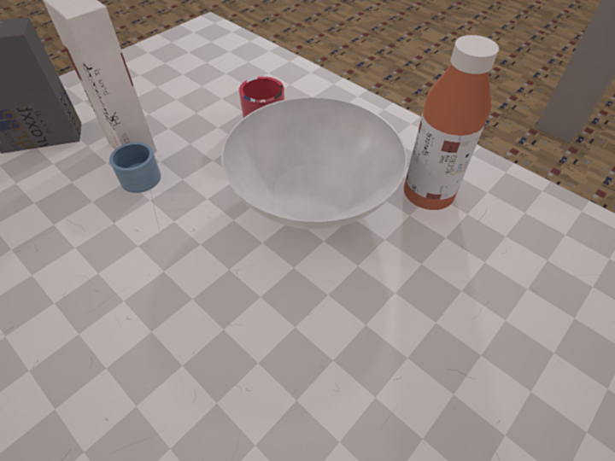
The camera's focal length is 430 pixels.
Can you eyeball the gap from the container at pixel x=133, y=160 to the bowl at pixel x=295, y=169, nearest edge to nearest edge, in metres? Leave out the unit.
0.080
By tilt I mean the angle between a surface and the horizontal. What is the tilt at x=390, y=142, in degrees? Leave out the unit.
66
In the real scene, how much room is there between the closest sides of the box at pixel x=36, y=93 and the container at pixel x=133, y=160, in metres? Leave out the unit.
0.077
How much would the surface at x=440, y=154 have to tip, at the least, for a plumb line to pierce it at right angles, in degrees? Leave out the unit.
90
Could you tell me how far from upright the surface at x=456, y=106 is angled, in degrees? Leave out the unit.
22
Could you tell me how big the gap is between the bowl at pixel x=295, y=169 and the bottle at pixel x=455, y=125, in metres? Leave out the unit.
0.010
